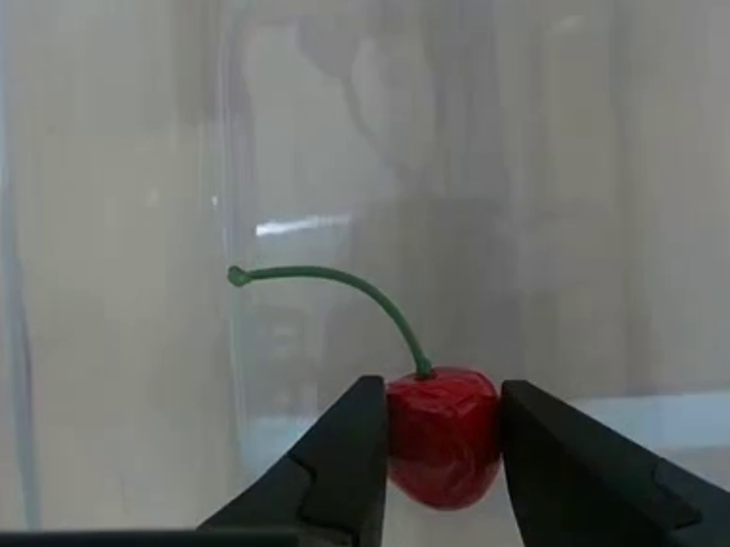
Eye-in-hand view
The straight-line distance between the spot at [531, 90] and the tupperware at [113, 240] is 0.10 m.
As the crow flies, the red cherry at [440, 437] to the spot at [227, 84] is 0.09 m.
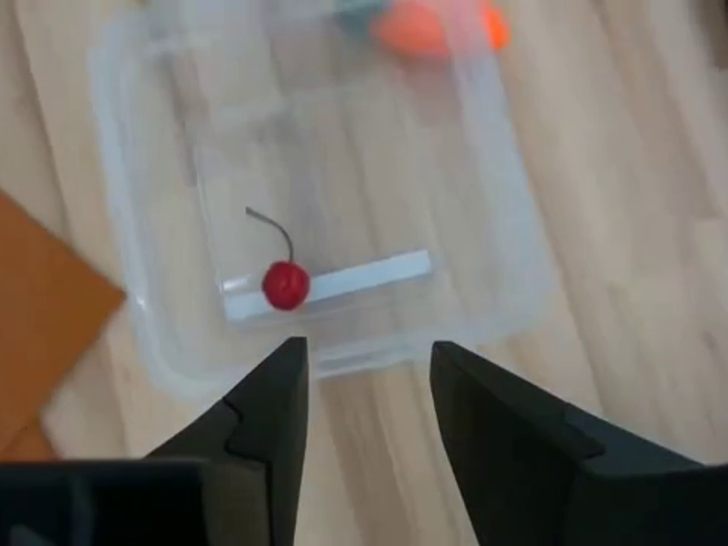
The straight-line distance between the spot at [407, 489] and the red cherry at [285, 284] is 0.13 m.
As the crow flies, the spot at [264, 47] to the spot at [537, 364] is 0.24 m.
